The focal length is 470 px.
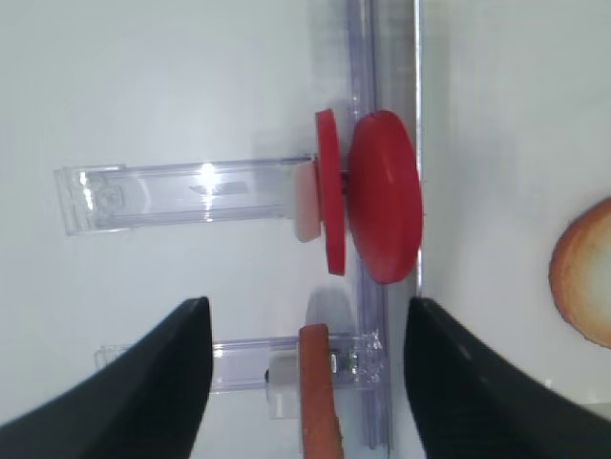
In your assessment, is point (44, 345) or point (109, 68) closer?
point (109, 68)

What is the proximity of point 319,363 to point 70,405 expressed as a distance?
16.6 cm

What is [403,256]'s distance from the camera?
206 mm

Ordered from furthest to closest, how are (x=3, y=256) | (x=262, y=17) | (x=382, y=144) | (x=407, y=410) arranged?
(x=407, y=410)
(x=3, y=256)
(x=262, y=17)
(x=382, y=144)

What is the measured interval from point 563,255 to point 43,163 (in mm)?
305

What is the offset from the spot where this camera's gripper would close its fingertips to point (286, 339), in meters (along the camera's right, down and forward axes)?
(-0.014, 0.056, 0.179)

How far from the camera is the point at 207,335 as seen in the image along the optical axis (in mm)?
113

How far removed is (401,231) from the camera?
201 mm

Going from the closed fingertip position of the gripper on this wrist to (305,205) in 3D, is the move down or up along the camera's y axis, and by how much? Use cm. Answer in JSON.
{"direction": "up", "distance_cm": 2.9}

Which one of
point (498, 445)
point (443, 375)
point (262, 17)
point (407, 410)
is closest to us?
point (498, 445)

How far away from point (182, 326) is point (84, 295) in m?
0.22

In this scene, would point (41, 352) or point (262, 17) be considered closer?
point (262, 17)

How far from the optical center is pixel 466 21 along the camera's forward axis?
25.3 centimetres

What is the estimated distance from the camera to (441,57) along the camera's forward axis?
0.844 ft

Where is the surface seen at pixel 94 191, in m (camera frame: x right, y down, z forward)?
(-0.124, -0.010, 0.273)

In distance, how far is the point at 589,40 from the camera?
9.99 inches

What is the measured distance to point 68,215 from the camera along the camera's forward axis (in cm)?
27.7

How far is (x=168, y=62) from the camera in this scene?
0.842ft

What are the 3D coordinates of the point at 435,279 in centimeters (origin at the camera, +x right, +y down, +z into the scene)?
(8.0, 4.4, 29.0)

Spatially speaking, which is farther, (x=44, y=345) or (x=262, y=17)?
(x=44, y=345)

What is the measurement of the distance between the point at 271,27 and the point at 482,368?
0.22 m

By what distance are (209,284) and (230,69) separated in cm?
12.9

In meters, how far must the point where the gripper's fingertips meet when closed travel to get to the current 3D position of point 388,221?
0.09

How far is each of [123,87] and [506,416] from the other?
0.822 feet

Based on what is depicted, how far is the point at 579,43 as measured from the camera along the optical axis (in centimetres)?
25.4

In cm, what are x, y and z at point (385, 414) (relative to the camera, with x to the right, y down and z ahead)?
(5.2, 13.7, 31.3)

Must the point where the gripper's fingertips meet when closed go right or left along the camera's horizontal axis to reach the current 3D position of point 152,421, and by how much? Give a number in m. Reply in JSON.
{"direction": "left", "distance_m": 0.026}
